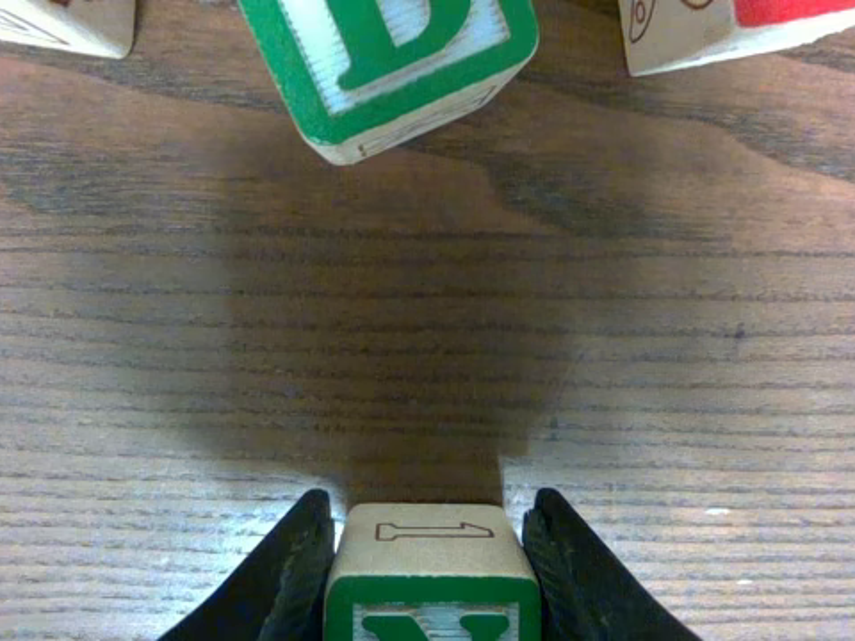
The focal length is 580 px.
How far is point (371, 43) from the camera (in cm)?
6.5
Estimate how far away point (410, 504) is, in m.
0.100
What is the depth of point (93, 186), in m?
0.093
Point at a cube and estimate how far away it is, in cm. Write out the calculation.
Pixel: (430, 572)
Edges: (332, 572), (531, 572)
Apparent span = 531 − 332 = 199 px
Actual span ≈ 2.7 cm
Distance = focal length × actual span ÷ apparent span = 580 × 2.7 ÷ 199 = 7.9 cm
